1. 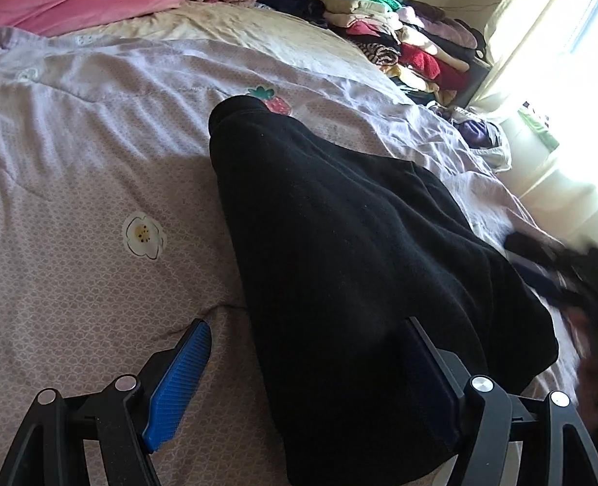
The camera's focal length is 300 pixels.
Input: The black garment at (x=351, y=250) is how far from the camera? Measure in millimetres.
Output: 134
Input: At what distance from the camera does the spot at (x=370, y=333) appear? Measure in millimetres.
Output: 112
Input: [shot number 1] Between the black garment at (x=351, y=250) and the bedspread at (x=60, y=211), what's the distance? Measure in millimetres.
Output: 179
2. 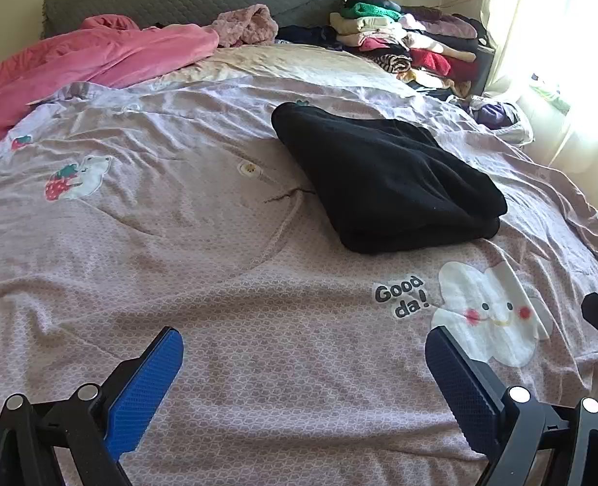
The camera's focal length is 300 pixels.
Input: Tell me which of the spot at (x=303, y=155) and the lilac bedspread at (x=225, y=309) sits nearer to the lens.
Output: lilac bedspread at (x=225, y=309)
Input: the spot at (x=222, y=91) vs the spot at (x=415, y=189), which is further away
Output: spot at (x=222, y=91)
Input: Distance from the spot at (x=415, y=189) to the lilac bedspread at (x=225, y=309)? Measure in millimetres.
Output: 177
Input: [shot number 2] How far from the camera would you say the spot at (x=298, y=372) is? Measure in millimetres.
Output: 164
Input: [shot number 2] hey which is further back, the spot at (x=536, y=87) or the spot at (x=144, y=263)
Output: spot at (x=536, y=87)
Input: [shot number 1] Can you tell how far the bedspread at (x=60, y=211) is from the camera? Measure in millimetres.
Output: 146
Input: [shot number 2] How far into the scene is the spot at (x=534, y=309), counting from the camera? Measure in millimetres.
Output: 215
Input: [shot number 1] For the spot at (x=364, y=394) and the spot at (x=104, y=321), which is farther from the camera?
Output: spot at (x=104, y=321)
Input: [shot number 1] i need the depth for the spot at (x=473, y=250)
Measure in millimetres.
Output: 166
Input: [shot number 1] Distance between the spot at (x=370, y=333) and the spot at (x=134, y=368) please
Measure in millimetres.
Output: 107
